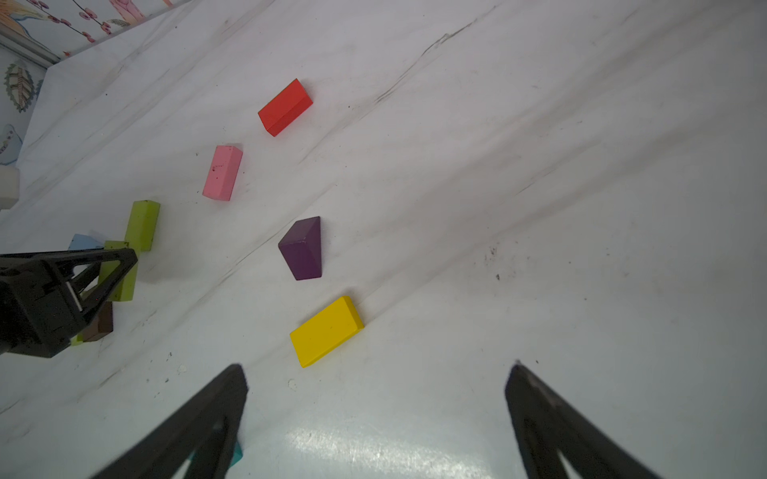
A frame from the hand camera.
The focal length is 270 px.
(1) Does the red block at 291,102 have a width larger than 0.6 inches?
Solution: yes
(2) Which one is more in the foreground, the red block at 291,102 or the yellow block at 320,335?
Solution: the yellow block
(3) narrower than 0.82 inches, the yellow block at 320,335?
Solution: no
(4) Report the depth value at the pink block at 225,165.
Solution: 12.3 inches
